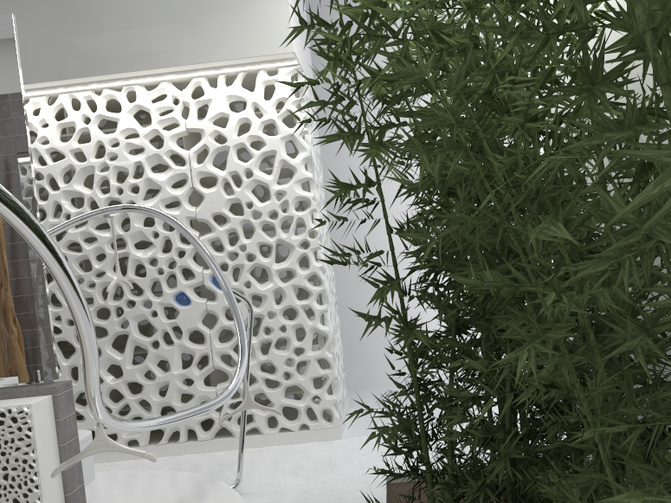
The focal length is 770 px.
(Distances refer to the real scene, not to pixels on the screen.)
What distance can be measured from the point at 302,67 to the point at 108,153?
1.77 metres

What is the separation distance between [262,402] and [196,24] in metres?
3.60

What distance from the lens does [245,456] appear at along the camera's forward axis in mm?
6133

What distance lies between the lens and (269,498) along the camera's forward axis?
16.3ft

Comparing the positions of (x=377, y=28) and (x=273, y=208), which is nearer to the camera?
(x=377, y=28)

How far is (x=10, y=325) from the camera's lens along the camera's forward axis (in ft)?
13.8

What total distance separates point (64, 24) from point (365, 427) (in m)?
4.10

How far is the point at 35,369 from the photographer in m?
4.21

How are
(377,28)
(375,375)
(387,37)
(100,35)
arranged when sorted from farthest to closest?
1. (375,375)
2. (100,35)
3. (387,37)
4. (377,28)

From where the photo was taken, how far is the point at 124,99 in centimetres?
647

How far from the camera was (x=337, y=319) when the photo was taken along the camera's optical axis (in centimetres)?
732

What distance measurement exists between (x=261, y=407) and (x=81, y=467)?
119 centimetres

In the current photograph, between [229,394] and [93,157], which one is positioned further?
[93,157]

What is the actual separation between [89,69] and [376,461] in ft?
12.2

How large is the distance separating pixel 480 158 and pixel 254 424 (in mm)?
4378

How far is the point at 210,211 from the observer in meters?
6.41

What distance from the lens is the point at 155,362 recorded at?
6.49 metres

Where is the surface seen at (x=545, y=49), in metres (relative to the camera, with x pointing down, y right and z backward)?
(-0.50, 0.52, -1.90)

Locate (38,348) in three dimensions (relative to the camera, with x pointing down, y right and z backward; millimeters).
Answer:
(528, -1612, -4206)

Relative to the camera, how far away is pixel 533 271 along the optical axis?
2.15 m

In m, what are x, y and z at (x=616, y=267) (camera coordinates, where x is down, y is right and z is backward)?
(0.03, 0.52, -1.41)

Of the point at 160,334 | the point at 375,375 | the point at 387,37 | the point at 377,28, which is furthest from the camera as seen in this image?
the point at 375,375

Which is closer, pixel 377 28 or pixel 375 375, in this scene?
pixel 377 28
